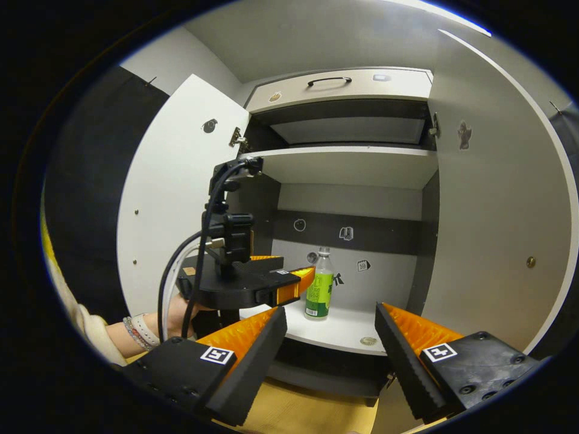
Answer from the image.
What is the distance between the camera and the bottle seen at (319, 289)? Answer in a sentence.
The bottle seen at (319, 289) appears at a camera distance of 432 mm.
In this image, which is closer: the drawer seen at (332, 81) or the small round disc seen at (368, 341)? Answer in a sentence.
The nearer to the camera, of the drawer seen at (332, 81) and the small round disc seen at (368, 341), is the small round disc.
In this image, which is closer: pixel (240, 109) or pixel (358, 225)? Answer in a sentence.
Comparing pixel (240, 109) with pixel (358, 225), the nearer to the camera is pixel (240, 109).
Report the point-to-point distance between the small round disc seen at (368, 341) and the drawer seen at (332, 81). Answer in a sentence.
The direct distance between the small round disc seen at (368, 341) and the drawer seen at (332, 81) works out to 730 mm.
Next: pixel (402, 261) or pixel (362, 351), which is closer to the camera? Answer in a sentence.
Of the two, pixel (402, 261) and pixel (362, 351), the one nearest the camera is pixel (362, 351).
distance the bottle seen at (319, 289) and pixel (337, 176)
Answer in a sentence.
Going straight from the bottle seen at (319, 289) to pixel (337, 176) covers 359 mm.
From this vantage point, how far off is pixel (319, 289)? Tell me briefly.
Pixel (319, 289) appears at a camera distance of 433 mm.
